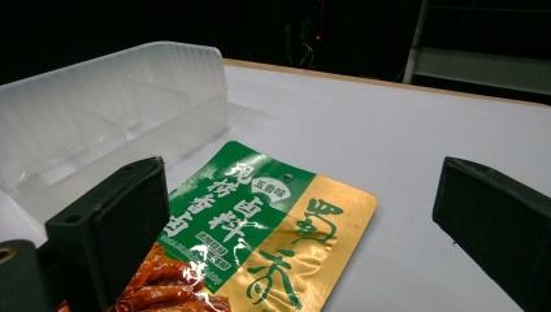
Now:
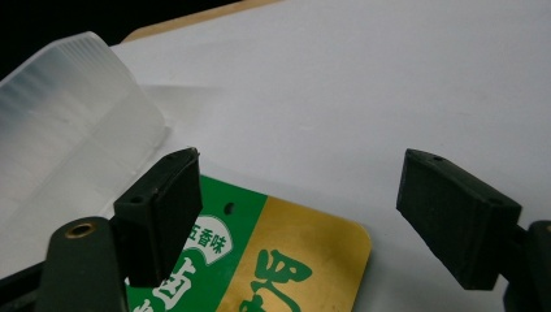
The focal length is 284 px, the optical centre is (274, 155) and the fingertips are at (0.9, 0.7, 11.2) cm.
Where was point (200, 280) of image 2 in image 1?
[267, 208]
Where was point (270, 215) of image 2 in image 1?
[318, 183]
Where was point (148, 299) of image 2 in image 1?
[231, 210]
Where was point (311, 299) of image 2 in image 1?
[342, 222]
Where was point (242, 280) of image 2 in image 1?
[298, 211]
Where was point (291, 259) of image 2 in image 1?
[331, 204]
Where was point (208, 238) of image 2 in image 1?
[272, 189]
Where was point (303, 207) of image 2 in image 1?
[339, 182]
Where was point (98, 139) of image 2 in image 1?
[186, 117]
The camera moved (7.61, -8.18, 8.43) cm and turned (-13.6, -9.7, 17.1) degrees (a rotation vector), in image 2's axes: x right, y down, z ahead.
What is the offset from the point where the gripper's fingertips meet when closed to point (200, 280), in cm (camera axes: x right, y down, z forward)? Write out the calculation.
Match in image 1: (267, 208)
Lens distortion: small
Corrected for the turn = (267, 208) rotated by (13.6, 9.7, -17.1) degrees = (321, 134)
Shift in y = 134 - 280 = -146 px
Pixels from centre = 134 - 155 = -21 px
Depth = (focal length * move down - pixels from centre * move ahead) / shift = (284 * (-8.18) - (-21) * 8.43) / (-146) = (-2323.12 - (-177.03)) / (-146) = -2146.09 / (-146) = 14.7 cm
Right of the camera = (x - centre x) * depth / focal length = (200 - 274) * 14.7 / 284 = -3.8 cm
Down from the camera = (y - centre y) * depth / focal length = (280 - 155) * 14.7 / 284 = 6.5 cm
Offset = (right, down, depth) - fingertips = (-3.8, 6.5, 14.7) - (0.9, 0.7, 11.2) = (-4.7, 5.8, 3.5) cm
Between the fingers? no
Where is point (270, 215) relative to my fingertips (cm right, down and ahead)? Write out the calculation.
Match in image 1: (318, 183)
Lens distortion: small
Corrected for the turn = (318, 183) rotated by (13.6, 9.7, -17.1) degrees = (366, 93)
Shift in y = 93 - 215 = -122 px
Pixels from centre = 93 - 155 = -62 px
Depth = (focal length * move down - pixels from centre * move ahead) / shift = (284 * (-8.18) - (-62) * 8.43) / (-122) = (-2323.12 - (-522.66)) / (-122) = -1800.46 / (-122) = 14.8 cm
Right of the camera = (x - centre x) * depth / focal length = (270 - 274) * 14.8 / 284 = -0.2 cm
Down from the camera = (y - centre y) * depth / focal length = (215 - 155) * 14.8 / 284 = 3.1 cm
Offset = (right, down, depth) - fingertips = (-0.2, 3.1, 14.8) - (0.9, 0.7, 11.2) = (-1.1, 2.4, 3.6) cm
Between the fingers? no
